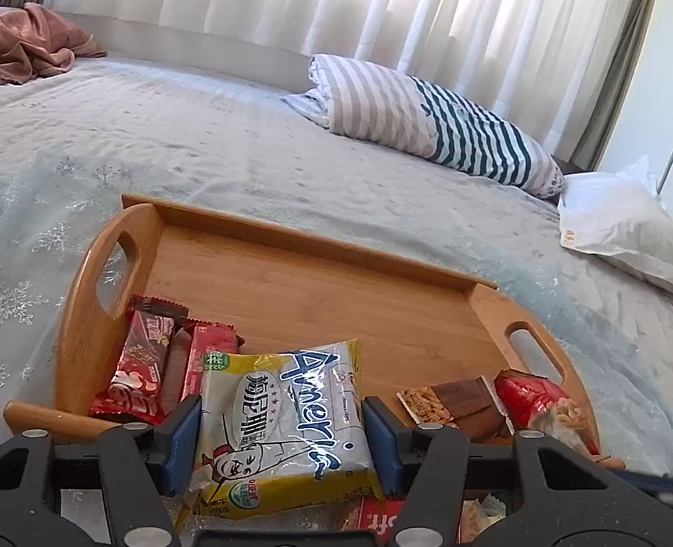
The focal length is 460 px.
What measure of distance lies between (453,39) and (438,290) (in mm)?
1474

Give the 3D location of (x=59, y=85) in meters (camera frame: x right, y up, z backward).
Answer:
(-0.547, 0.391, -0.759)

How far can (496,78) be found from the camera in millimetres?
1650

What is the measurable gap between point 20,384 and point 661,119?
191.6 centimetres

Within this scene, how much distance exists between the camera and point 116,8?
4.263ft

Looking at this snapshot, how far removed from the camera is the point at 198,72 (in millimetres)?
1397

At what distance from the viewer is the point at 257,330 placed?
0.296 m

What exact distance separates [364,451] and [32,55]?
3.566 ft

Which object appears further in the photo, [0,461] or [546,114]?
[546,114]

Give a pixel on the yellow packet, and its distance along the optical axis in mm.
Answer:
(283, 429), 127 mm

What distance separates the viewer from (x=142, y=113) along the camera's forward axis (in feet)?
2.377

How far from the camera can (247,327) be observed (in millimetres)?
296

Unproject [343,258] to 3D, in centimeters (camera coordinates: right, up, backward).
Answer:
(0.6, 1.4, -42.4)

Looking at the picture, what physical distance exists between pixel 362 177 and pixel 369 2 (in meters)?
1.028

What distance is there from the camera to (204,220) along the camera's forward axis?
1.257 feet

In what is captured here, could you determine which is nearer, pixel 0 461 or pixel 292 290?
pixel 0 461

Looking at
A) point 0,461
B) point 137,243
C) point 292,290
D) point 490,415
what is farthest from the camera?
point 292,290

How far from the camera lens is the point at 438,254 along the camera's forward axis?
54.3 cm
